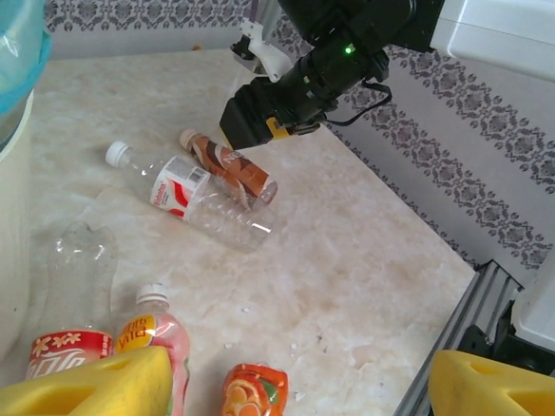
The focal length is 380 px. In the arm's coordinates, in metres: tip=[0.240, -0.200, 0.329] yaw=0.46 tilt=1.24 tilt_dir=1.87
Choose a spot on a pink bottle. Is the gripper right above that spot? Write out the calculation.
Pink bottle: pixel (162, 332)
Where the gripper would land: below the picture
Error right in the picture ≈ -0.017 m
Error up in the picture ≈ 0.120 m
Picture right, in the arm's axes = (cos(yaw), sin(yaw)) = (cos(0.46), sin(0.46)) = (0.896, 0.444)
Picture up, in the arm's axes = (-sin(yaw), cos(yaw)) = (-0.444, 0.896)
Move = error right * picture right + error up * picture up = -0.017 * (0.896, 0.444) + 0.120 * (-0.444, 0.896) = (-0.069, 0.100) m
Target = tip + move = (0.240, -0.200) + (-0.069, 0.100) = (0.171, -0.100) m
Length of the move = sqrt((-0.069)^2 + 0.100^2) = 0.121 m
Lined up (within 0.02 m)? 0.121 >= 0.02, so no
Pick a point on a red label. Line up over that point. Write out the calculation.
Red label: pixel (70, 351)
Where the gripper would land: below the picture
Error right in the picture ≈ -0.083 m
Error up in the picture ≈ 0.090 m
Picture right, in the arm's axes = (cos(yaw), sin(yaw)) = (cos(0.46), sin(0.46)) = (0.896, 0.444)
Picture up, in the arm's axes = (-sin(yaw), cos(yaw)) = (-0.444, 0.896)
Move = error right * picture right + error up * picture up = -0.083 * (0.896, 0.444) + 0.090 * (-0.444, 0.896) = (-0.114, 0.044) m
Target = tip + move = (0.240, -0.200) + (-0.114, 0.044) = (0.126, -0.156) m
Length of the move = sqrt((-0.114)^2 + 0.044^2) = 0.122 m
Already lined up (within 0.02 m)? 0.122 >= 0.02, so no
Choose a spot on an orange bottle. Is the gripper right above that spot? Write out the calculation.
Orange bottle: pixel (252, 408)
Where the gripper would land: below the picture
Error right in the picture ≈ 0.075 m
Error up in the picture ≈ 0.071 m
Picture right, in the arm's axes = (cos(yaw), sin(yaw)) = (cos(0.46), sin(0.46)) = (0.896, 0.444)
Picture up, in the arm's axes = (-sin(yaw), cos(yaw)) = (-0.444, 0.896)
Move = error right * picture right + error up * picture up = 0.075 * (0.896, 0.444) + 0.071 * (-0.444, 0.896) = (0.036, 0.097) m
Target = tip + move = (0.240, -0.200) + (0.036, 0.097) = (0.276, -0.103) m
Length of the move = sqrt(0.036^2 + 0.097^2) = 0.103 m
Lined up (within 0.02 m)? 0.103 >= 0.02, so no
